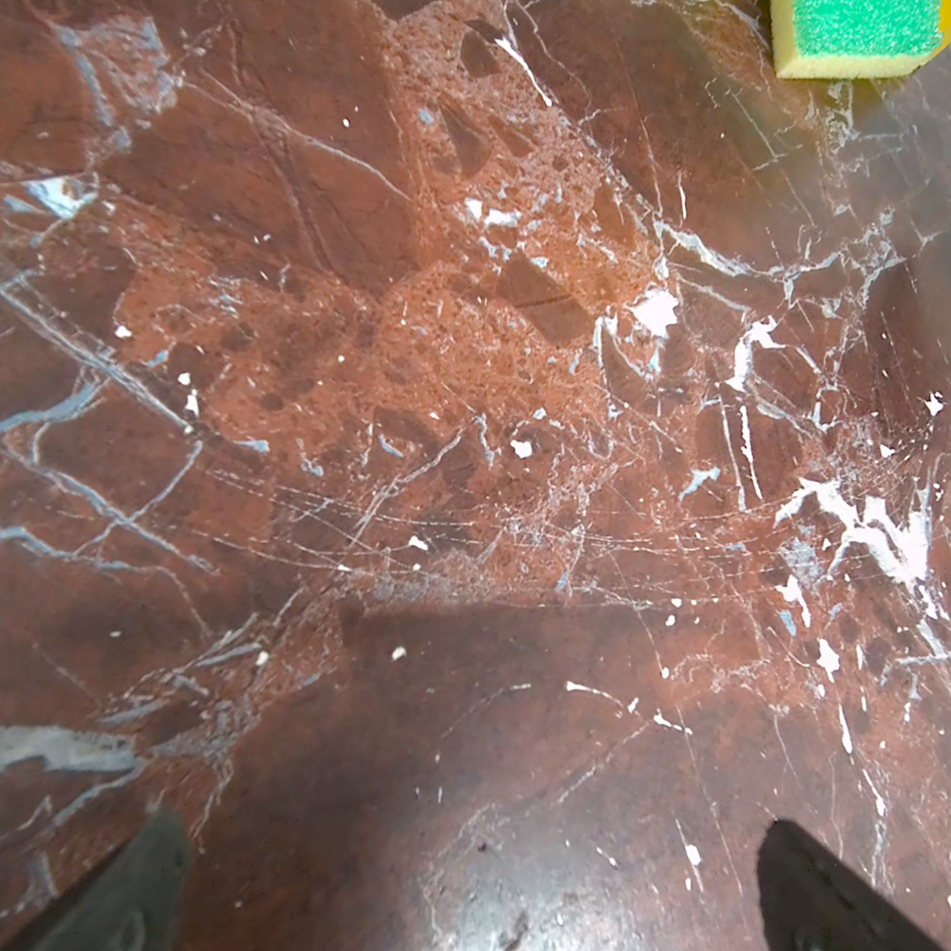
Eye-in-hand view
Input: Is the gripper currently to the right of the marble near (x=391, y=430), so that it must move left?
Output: yes
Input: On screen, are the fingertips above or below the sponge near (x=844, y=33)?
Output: below
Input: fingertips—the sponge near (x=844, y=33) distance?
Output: 35.0 cm
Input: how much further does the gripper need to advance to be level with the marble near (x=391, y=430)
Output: 8.5 cm
